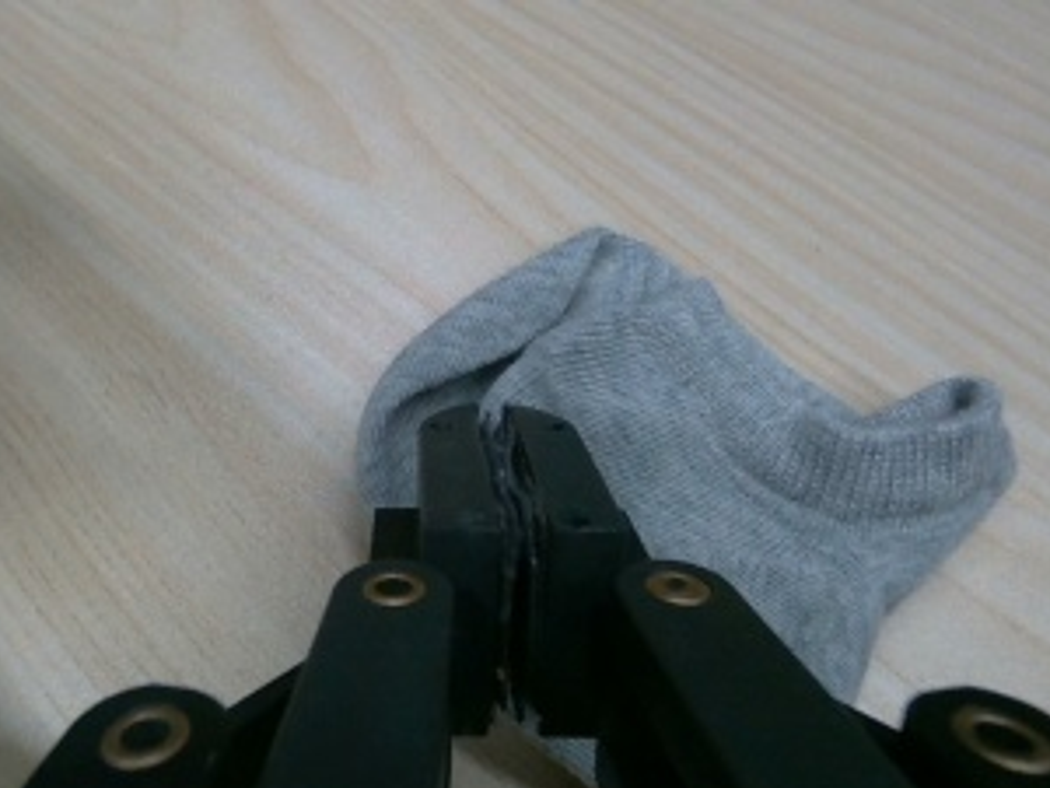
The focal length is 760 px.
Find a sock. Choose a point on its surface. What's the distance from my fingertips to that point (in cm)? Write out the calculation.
Where the fingertips would meet: pixel (486, 464), depth ≈ 11.2 cm
Sock: pixel (817, 499), depth ≈ 11.0 cm
Ahead = object depth - fingertip depth = 11.0 - 11.2 = -0.2 cm
Right of the fingertips ≈ 4.8 cm
Down from the fingertips ≈ 0.5 cm
Straight-line distance = sqrt(ahead^2 + right^2 + down^2) = sqrt((-0.2)^2 + 4.8^2 + 0.5^2) = 4.8 cm
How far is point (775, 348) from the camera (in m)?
0.140
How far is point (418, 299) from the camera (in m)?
0.139
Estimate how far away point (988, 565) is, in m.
0.125
